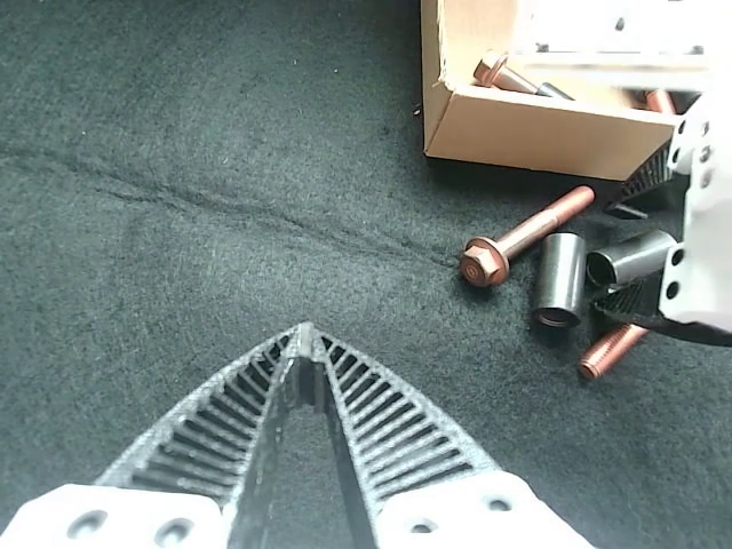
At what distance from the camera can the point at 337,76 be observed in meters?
0.255

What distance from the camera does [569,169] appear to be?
24.6 cm

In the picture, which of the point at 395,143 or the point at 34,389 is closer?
the point at 34,389

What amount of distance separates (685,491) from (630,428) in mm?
28

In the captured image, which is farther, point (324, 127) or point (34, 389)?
point (324, 127)

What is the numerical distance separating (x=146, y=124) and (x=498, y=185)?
158 millimetres

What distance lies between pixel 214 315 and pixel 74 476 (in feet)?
0.214

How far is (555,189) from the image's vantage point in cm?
24.6

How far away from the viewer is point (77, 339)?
17.9 centimetres

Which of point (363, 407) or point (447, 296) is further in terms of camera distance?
point (447, 296)

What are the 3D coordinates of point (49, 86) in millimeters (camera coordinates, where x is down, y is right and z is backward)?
(-77, -131, -222)

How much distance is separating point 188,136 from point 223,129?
1.5 centimetres

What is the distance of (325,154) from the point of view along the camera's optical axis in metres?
0.231

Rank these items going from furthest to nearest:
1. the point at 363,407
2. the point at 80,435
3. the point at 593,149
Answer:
1. the point at 593,149
2. the point at 80,435
3. the point at 363,407

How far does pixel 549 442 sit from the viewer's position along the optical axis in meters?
0.188

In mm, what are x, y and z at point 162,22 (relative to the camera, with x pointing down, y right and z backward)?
(-117, -93, -251)

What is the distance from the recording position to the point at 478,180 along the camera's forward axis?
240mm

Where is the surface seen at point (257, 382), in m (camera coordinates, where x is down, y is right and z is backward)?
(0.026, -0.022, -0.116)

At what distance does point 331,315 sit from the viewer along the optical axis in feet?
0.643

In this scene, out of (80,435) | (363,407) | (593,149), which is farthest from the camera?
(593,149)

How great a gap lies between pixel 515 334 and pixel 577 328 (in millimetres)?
29

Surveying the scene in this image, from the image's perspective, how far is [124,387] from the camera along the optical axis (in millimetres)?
174

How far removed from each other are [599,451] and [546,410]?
23mm
